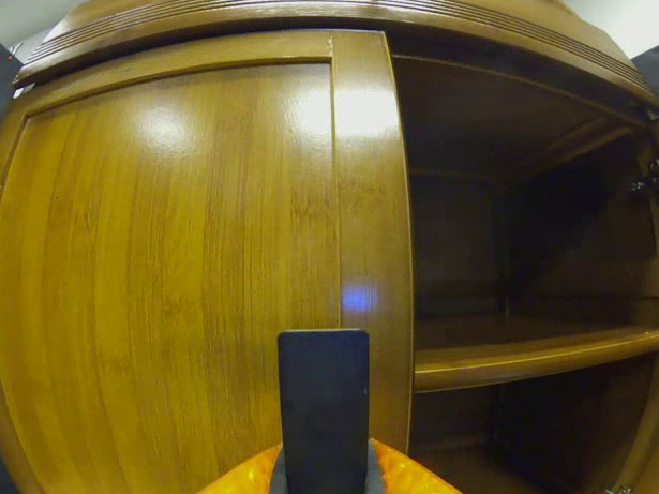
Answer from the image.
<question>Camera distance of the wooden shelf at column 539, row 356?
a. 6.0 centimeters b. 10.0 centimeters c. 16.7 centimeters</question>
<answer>c</answer>
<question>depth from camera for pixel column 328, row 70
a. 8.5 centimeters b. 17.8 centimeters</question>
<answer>b</answer>
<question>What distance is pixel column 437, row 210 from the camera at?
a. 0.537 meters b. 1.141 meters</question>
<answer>a</answer>
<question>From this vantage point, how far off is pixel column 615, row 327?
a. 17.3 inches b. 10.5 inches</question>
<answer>b</answer>
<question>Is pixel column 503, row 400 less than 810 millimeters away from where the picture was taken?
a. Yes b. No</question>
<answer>a</answer>
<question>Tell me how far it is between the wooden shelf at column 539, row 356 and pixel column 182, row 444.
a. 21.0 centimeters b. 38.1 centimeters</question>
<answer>a</answer>
